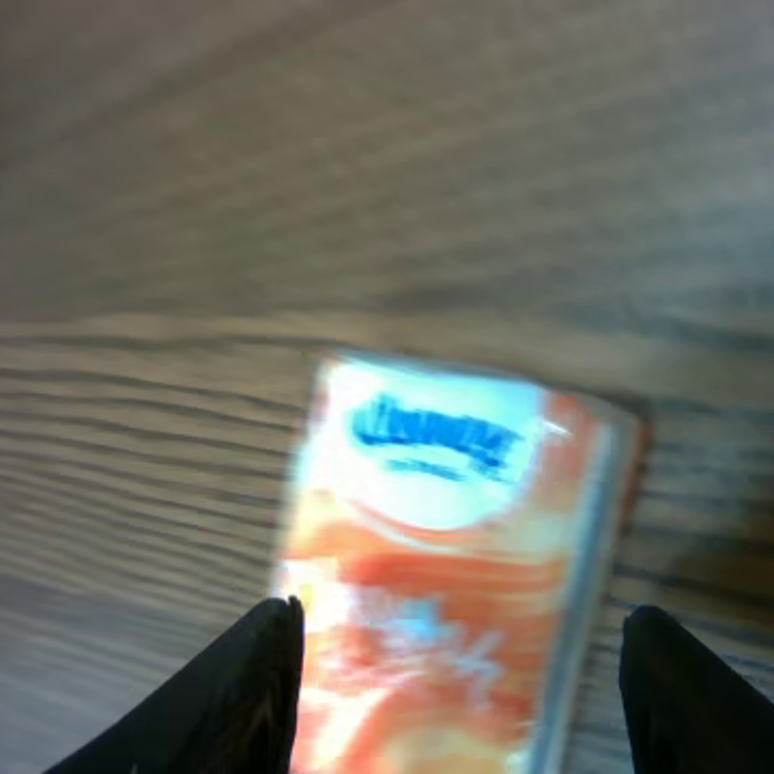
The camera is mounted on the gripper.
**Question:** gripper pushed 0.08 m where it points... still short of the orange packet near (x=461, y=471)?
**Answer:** No.

